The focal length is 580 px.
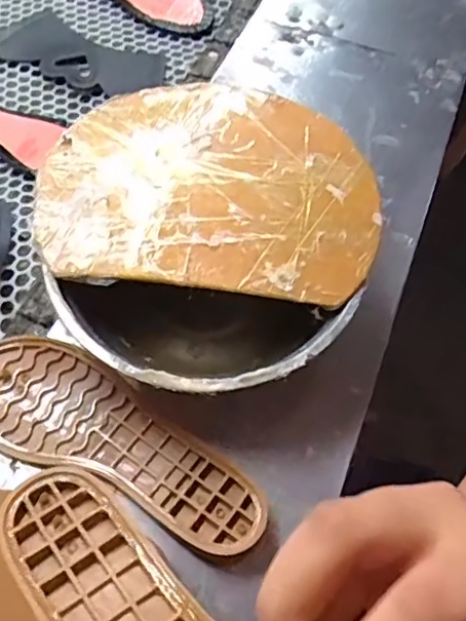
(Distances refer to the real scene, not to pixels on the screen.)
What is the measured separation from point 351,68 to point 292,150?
22.4 centimetres

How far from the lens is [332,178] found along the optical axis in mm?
427

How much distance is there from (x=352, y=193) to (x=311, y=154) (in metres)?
0.044

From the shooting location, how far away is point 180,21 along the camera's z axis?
65.6 cm

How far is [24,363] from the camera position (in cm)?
41.0

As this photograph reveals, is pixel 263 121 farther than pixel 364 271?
Yes

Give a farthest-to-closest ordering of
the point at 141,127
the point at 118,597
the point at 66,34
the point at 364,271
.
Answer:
1. the point at 66,34
2. the point at 141,127
3. the point at 364,271
4. the point at 118,597

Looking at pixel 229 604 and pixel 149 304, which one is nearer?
pixel 229 604

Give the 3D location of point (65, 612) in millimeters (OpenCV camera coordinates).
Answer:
(-72, 129, 248)

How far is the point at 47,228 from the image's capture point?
1.280 feet

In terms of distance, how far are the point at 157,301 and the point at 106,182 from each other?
0.095 m

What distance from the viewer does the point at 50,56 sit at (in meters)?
0.622

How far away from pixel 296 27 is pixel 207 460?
1.637 feet

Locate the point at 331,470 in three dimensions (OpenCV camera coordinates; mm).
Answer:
(65, 107, 399)

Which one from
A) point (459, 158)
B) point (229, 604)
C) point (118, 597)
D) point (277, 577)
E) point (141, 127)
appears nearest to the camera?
point (277, 577)

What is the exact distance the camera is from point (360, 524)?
177 millimetres

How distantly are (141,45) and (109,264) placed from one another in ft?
1.244

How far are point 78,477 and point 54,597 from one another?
60mm

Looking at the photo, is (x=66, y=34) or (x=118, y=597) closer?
(x=118, y=597)

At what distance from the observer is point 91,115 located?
0.448m

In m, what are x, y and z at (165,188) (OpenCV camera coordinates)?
(-0.049, -0.089, 0.416)

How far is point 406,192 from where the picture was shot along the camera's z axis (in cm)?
52.2

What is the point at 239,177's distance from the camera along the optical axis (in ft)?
1.391
